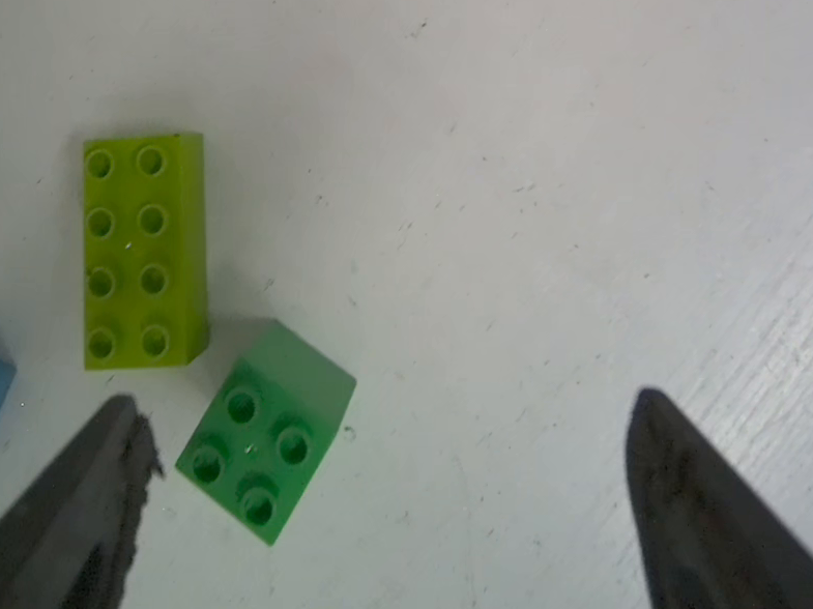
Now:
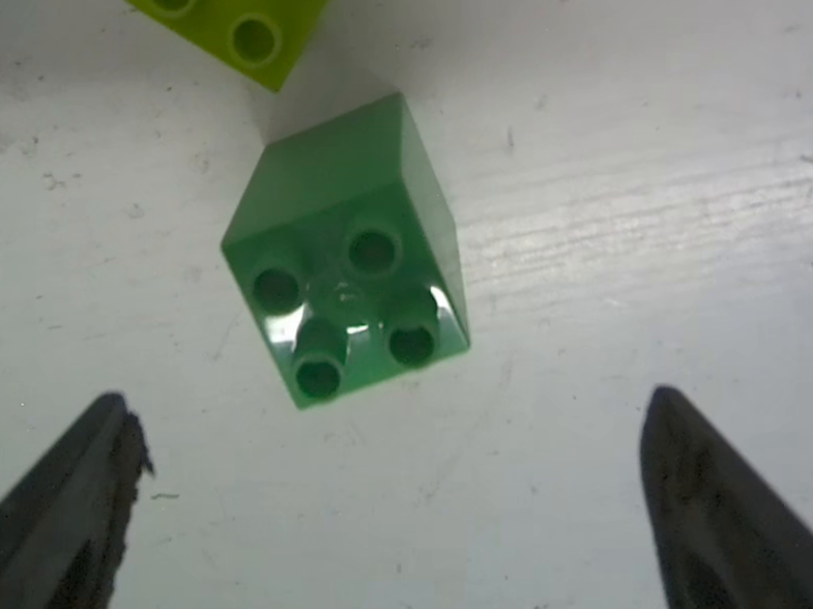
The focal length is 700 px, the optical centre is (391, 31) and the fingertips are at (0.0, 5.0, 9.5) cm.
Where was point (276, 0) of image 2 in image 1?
[154, 313]
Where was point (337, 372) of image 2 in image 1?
[271, 509]
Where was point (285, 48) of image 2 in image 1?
[172, 336]
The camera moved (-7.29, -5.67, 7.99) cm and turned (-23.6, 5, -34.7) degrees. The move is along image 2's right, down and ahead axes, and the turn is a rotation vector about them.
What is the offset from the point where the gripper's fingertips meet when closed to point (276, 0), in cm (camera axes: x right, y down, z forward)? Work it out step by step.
Match in image 1: (154, 313)
Lens distortion: small
Corrected for the turn = (154, 313) rotated by (23.6, -5, 34.7) degrees = (60, -169)
Shift in x = 60 − 276 = -216 px
Pixels from centre = 60 − 391 = -331 px
Depth = (focal length × move right − pixels from centre × move ahead) ÷ shift = (700 × (-7.29) − (-331) × 7.99) ÷ (-216) = (-5103 − (-2644.69)) ÷ (-216) = -2458.31 ÷ (-216) = 11.4 cm
Right of the camera = (x − centre x) × depth ÷ focal length = (276 − 391) × 11.4 ÷ 700 = -1.9 cm
Down from the camera = (y − centre y) × depth ÷ focal length = (0 − 31) × 11.4 ÷ 700 = -0.5 cm
Offset = (right, down, depth) − fingertips = (-1.9, -0.5, 11.4) − (0.0, 5.0, 9.5) = (-1.9, -5.5, 1.9) cm
Is that point where the fingertips would close? no
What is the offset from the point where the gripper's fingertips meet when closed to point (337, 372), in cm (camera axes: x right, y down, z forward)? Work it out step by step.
Match in image 1: (271, 509)
Lens distortion: small
Corrected for the turn = (271, 509) rotated by (23.6, -5, 34.7) degrees = (85, 41)
Shift in y = 41 − 372 = -331 px
Pixels from centre = 41 − 31 = 10 px
Depth = (focal length × move down − pixels from centre × move ahead) ÷ shift = (700 × (-5.67) − 10 × 7.99) ÷ (-331) = (-3969 − 79.9) ÷ (-331) = -4048.9 ÷ (-331) = 12.2 cm
Right of the camera ≈ -0.9 cm
Down from the camera ≈ 5.6 cm
Offset = (right, down, depth) − fingertips = (-0.9, 5.6, 12.2) − (0.0, 5.0, 9.5) = (-0.9, 0.6, 2.7) cm
Is that point where the fingertips would close? no
